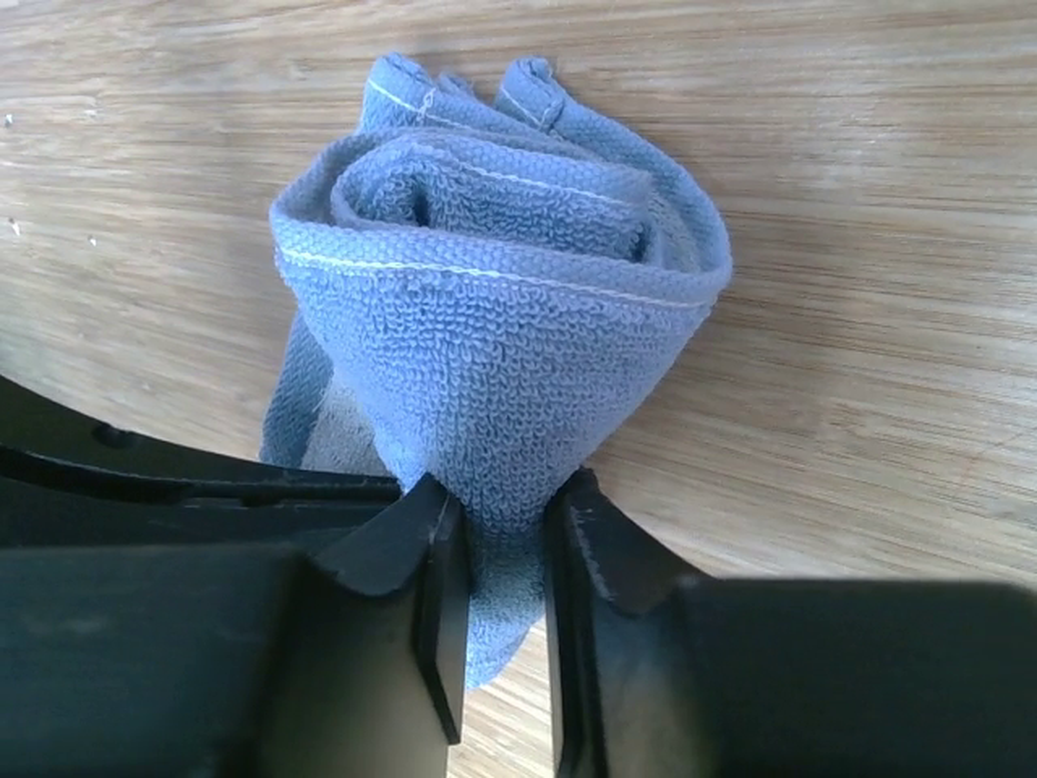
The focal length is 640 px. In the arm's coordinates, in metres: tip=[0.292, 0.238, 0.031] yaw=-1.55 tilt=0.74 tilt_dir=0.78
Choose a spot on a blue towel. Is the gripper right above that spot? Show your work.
Blue towel: pixel (503, 268)
Spot straight below the gripper: (549, 435)
Gap right in the image ≈ 0.023 m (as if seen from straight overhead; perspective puts the point's pixel left of the landing spot)
Gap up in the image ≈ 0.054 m
Image right, in the arm's axes = (cos(yaw), sin(yaw)) = (cos(-1.55), sin(-1.55)) = (0.021, -1.000)
Image up, in the arm's axes = (-sin(yaw), cos(yaw)) = (1.000, 0.021)
Move = gap right × image right + gap up × image up = 0.023 × (0.021, -1.000) + 0.054 × (1.000, 0.021) = (0.054, -0.022) m
Target = tip + move = (0.292, 0.238) + (0.054, -0.022) = (0.346, 0.216) m
Distance to move = √(0.054² + (-0.022)²) = 0.058 m
Lined up (within 0.02 m)? 0.058 ≥ 0.02, so no
